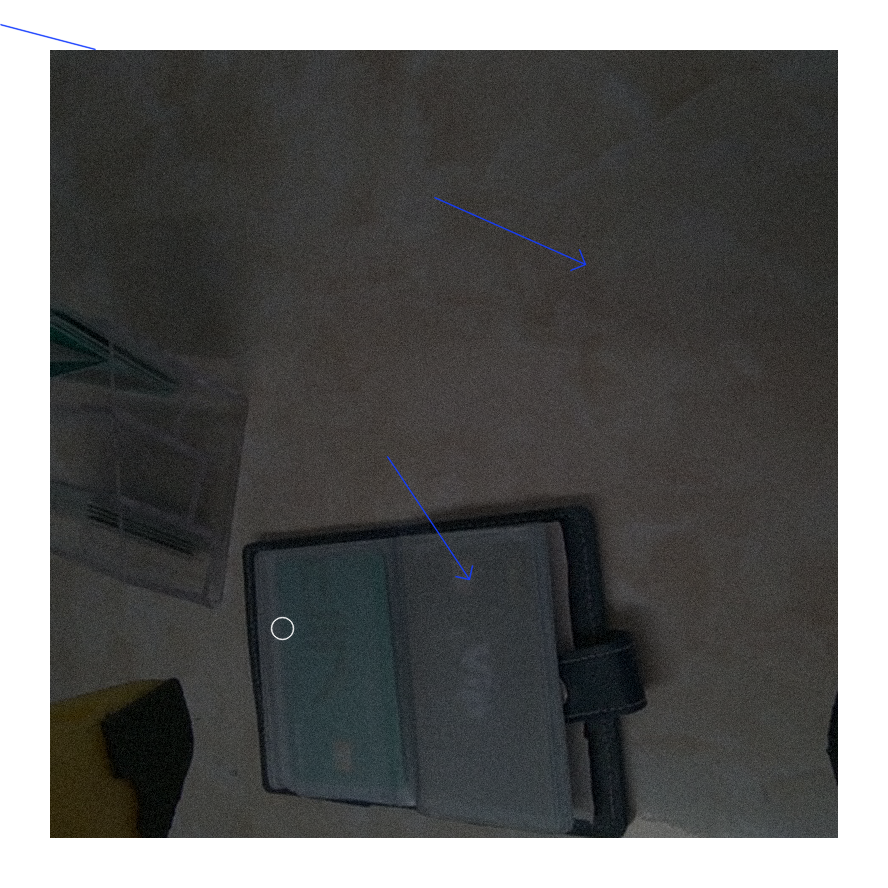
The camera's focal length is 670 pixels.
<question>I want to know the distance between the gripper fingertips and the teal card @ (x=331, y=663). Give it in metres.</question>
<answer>0.177 meters</answer>
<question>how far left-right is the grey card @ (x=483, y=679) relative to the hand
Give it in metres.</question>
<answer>Left: 0.008 meters</answer>
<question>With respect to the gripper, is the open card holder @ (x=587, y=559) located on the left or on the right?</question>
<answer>Right</answer>
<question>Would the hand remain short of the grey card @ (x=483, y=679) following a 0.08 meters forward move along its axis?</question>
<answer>Yes</answer>
